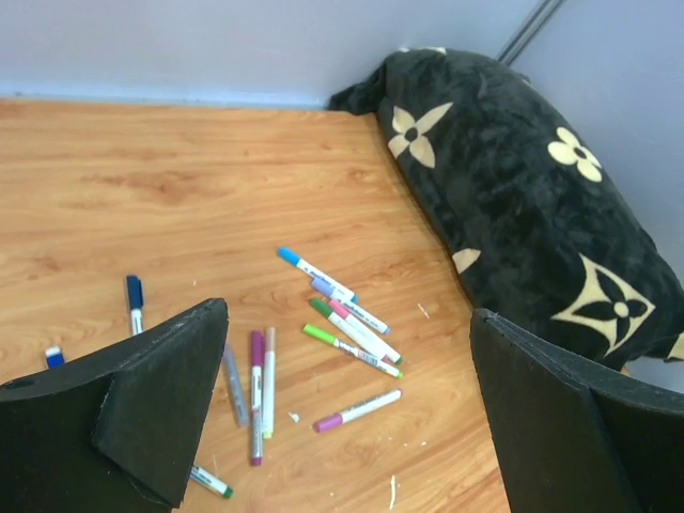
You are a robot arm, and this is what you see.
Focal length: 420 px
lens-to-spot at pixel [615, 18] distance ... 73.2 cm.
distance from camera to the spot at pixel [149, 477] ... 9.4 cm.
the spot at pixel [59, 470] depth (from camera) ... 6.7 cm.
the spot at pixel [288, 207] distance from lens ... 61.0 cm.
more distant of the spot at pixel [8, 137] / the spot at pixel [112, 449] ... The spot at pixel [8, 137].
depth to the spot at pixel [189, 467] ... 11.9 cm.
